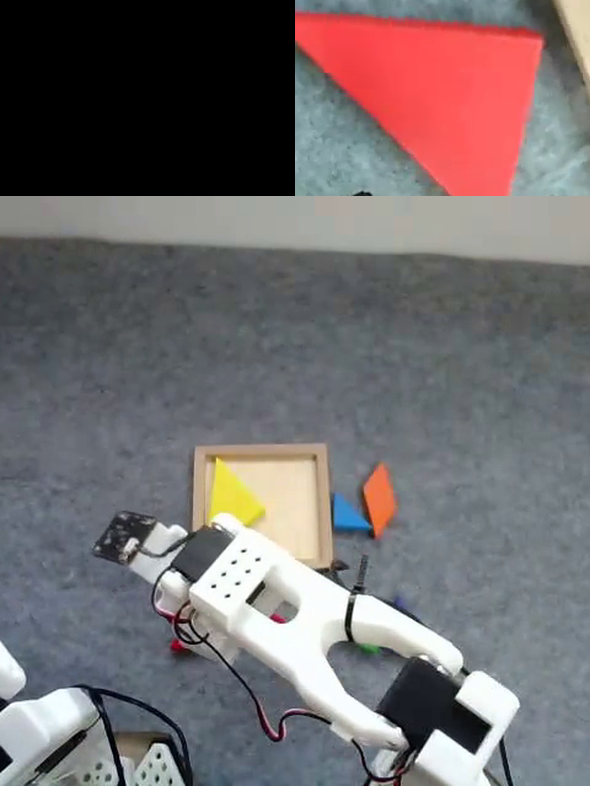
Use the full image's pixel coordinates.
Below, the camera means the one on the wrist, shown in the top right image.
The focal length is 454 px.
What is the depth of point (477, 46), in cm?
11.3
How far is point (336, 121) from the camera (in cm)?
13.7
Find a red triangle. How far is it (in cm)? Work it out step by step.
Position in the image: (439, 95)
Edge pixels: (384, 129), (488, 25)
Size in the image = √((488 - 384)² + (129 - 25)²) = 147 px
Actual size ≈ 3.8 cm
Distance from the camera = focal length · actual size / size in the image = 454 · 3.8 / 147 = 11.7 cm
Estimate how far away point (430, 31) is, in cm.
11.2
